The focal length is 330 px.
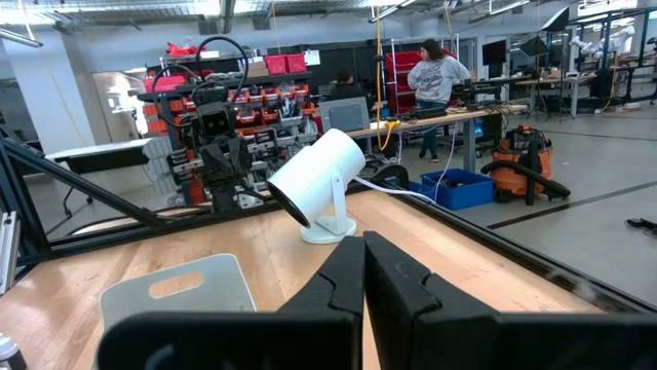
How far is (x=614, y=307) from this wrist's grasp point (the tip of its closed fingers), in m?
0.383

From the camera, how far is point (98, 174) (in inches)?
135.25

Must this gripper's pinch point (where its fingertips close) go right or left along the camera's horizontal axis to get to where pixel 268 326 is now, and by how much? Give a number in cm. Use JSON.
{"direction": "left", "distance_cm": 1.7}

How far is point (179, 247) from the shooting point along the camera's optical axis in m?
0.621

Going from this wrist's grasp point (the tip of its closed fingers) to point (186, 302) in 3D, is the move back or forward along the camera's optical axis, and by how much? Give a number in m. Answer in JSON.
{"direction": "forward", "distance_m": 0.264}

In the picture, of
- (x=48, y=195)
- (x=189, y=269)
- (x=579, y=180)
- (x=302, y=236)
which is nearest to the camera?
(x=189, y=269)

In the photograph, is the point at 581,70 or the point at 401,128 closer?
the point at 401,128

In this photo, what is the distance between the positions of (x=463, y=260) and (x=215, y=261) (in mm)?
328

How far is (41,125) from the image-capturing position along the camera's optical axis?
4342mm

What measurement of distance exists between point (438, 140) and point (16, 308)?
4.034 metres

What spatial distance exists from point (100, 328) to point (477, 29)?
561.5cm

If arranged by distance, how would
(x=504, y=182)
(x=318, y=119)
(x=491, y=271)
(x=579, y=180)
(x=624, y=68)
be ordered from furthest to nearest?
(x=624, y=68), (x=579, y=180), (x=504, y=182), (x=318, y=119), (x=491, y=271)

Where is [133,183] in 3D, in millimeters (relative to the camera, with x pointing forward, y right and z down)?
(3549, -2101, -32)

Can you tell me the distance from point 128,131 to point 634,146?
20.533ft

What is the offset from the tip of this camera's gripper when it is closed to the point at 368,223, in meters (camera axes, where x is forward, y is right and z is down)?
(0.510, 0.060, 0.050)

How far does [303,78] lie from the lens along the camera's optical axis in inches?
86.93

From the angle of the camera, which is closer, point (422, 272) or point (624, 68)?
point (422, 272)

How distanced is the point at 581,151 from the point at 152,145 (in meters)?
4.240

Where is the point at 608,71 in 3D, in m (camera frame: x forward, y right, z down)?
(4.586, 3.869, -1.597)

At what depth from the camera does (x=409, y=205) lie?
2.241ft

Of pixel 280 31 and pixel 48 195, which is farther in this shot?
pixel 280 31

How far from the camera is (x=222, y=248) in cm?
59.3

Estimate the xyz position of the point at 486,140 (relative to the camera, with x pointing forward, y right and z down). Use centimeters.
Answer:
(377.8, 177.8, -52.5)

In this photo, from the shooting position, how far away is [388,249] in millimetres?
90

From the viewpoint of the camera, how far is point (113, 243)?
66.3cm

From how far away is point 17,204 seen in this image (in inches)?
23.50

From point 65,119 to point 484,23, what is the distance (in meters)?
5.960
